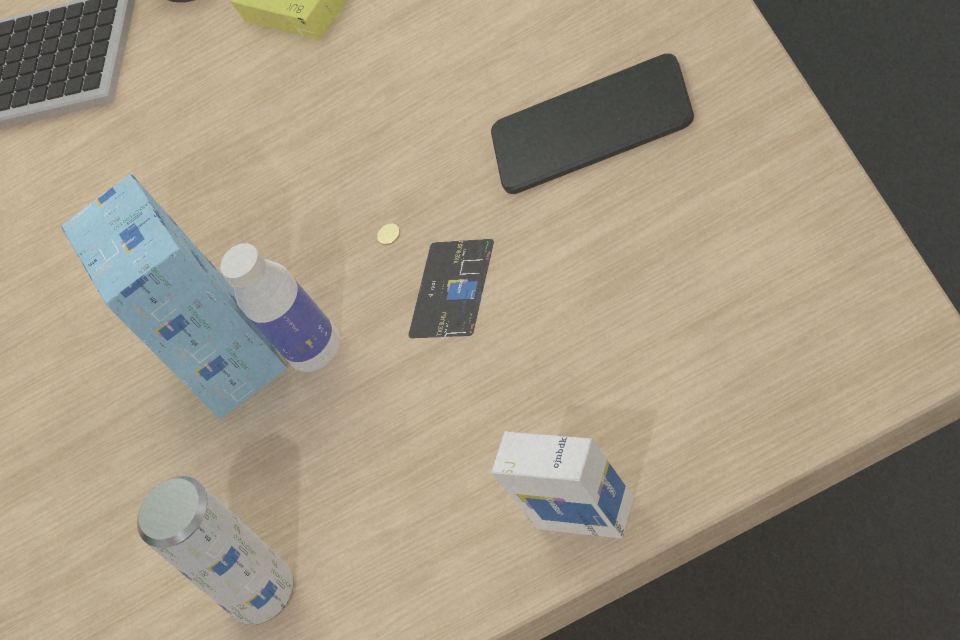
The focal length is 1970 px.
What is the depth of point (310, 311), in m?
1.465
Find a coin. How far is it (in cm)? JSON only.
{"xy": [388, 234], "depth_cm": 154.2}
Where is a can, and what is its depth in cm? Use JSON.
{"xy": [214, 550], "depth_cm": 131.3}
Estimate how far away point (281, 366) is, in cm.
150.6
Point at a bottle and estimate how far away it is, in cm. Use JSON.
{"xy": [280, 308], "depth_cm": 143.8}
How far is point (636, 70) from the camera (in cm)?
152.4
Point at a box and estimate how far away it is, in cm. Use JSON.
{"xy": [171, 296], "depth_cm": 140.8}
